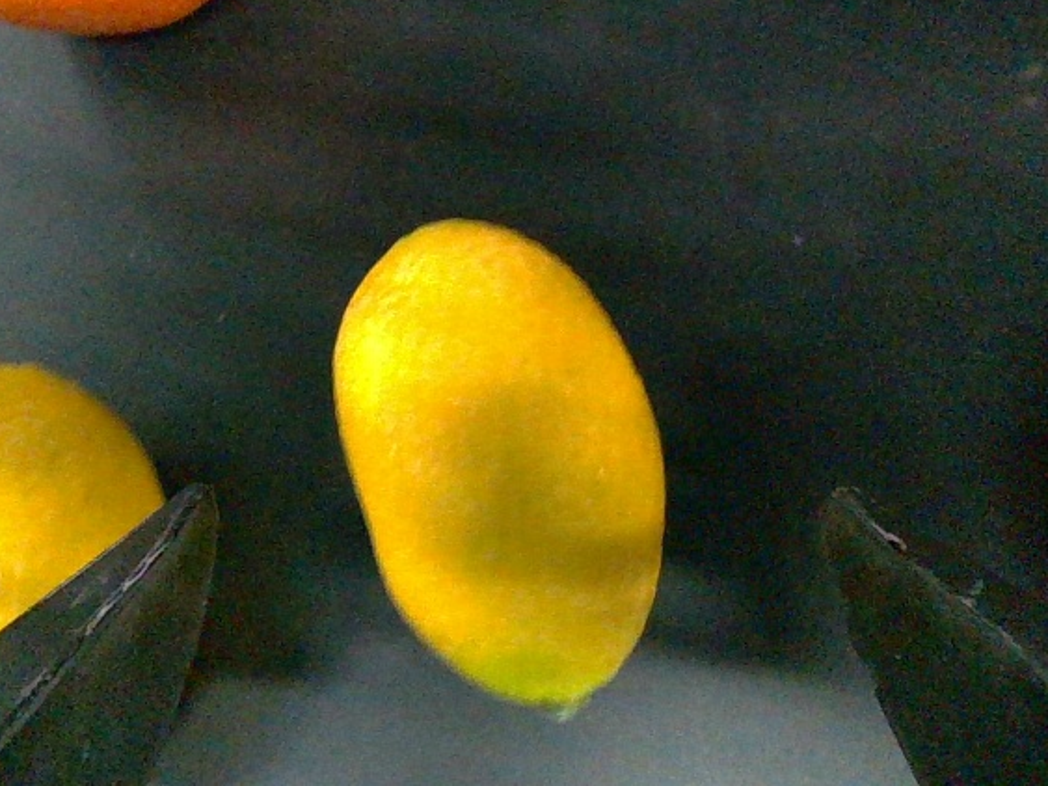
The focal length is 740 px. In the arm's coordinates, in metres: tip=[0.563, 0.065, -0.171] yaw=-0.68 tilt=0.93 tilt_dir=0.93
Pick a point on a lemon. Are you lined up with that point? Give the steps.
Lemon: at (499, 460)
Spot straight below the gripper: (508, 527)
Error right in the image ≈ -0.001 m
Error up in the image ≈ 0.009 m
Image right, in the arm's axes = (cos(yaw), sin(yaw)) = (cos(-0.68), sin(-0.68)) = (0.778, -0.629)
Image up, in the arm's axes = (-sin(yaw), cos(yaw)) = (0.629, 0.778)
Move = error right * image right + error up * image up = -0.001 * (0.778, -0.629) + 0.009 * (0.629, 0.778) = (0.005, 0.008) m
Goal = tip + move = (0.563, 0.065) + (0.005, 0.008) = (0.568, 0.073) m
Distance to move = sqrt(0.005^2 + 0.008^2) = 0.009 m
Lined up (within 0.02 m)? 0.009 < 0.02, so yes
